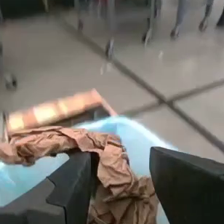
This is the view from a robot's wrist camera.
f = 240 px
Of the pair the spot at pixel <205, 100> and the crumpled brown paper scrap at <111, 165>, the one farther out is the spot at pixel <205, 100>.
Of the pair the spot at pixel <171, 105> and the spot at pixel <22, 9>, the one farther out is the spot at pixel <22, 9>.
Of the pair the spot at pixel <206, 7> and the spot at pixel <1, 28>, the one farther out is the spot at pixel <1, 28>.
